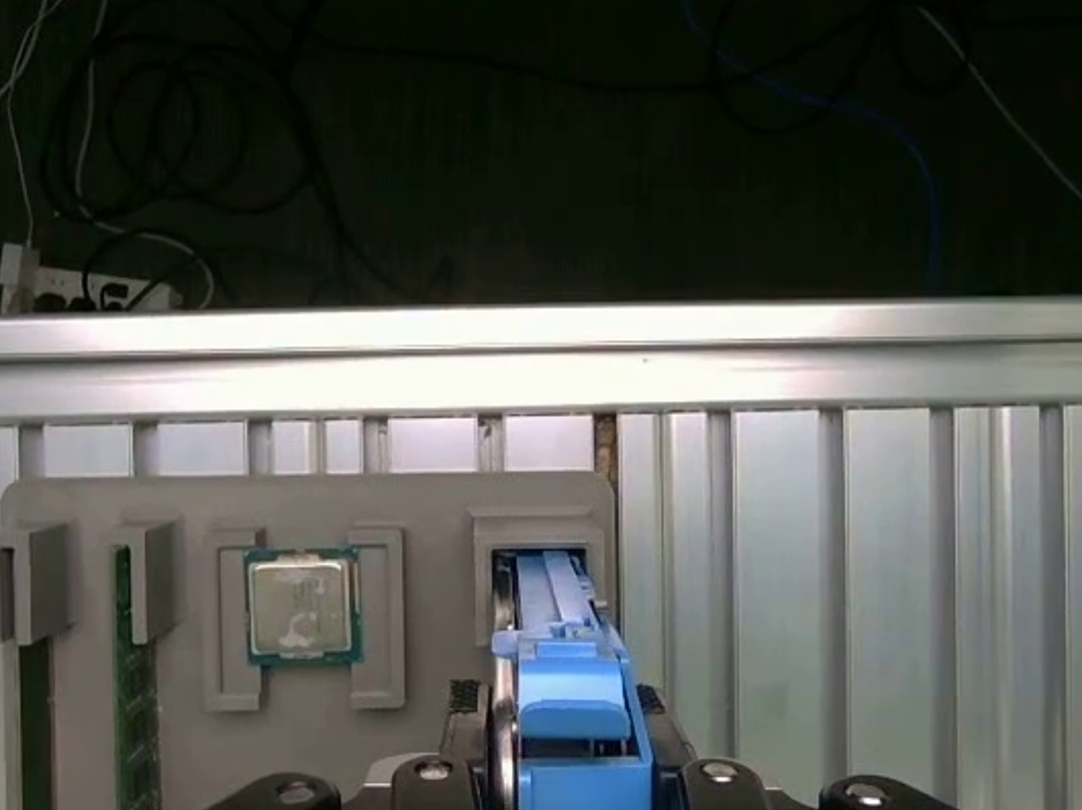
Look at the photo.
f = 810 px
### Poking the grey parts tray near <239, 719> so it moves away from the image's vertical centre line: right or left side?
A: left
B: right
B

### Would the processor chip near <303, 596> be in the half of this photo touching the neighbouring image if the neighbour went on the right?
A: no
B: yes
A

